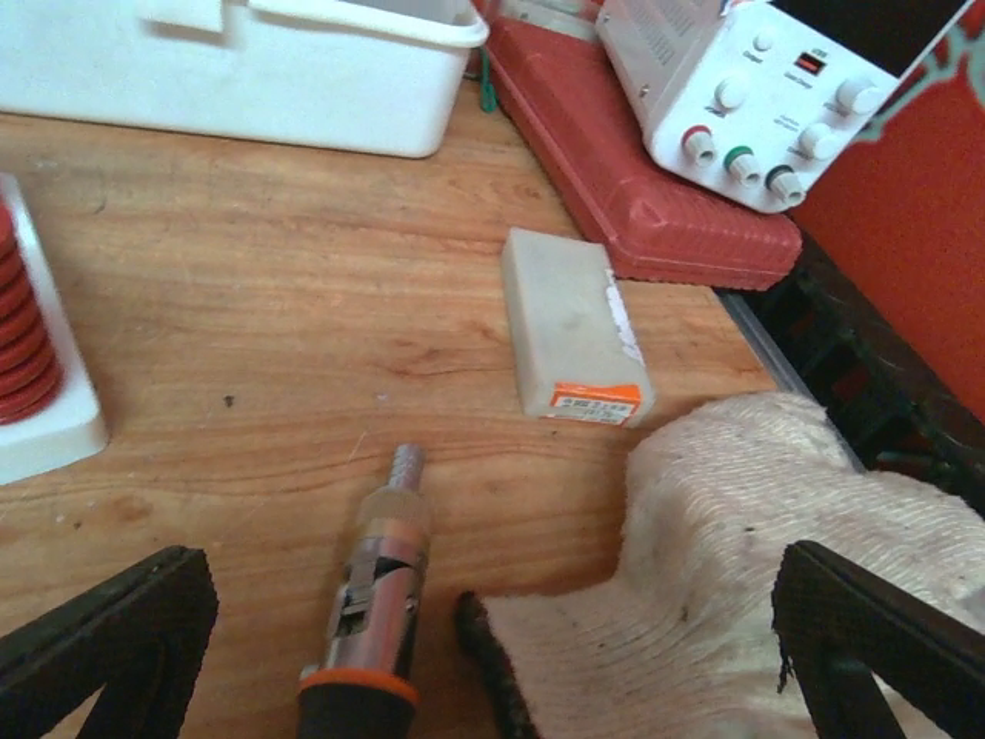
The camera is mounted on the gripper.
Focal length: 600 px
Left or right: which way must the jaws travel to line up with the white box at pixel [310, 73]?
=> left
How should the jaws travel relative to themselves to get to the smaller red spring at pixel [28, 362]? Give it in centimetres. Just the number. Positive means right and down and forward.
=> -11.5, -0.8, +5.8
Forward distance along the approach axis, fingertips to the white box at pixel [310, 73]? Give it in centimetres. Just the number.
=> 22.9
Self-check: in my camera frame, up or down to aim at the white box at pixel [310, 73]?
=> up
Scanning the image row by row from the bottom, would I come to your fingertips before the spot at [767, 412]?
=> yes
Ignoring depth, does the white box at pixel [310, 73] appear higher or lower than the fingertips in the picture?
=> higher
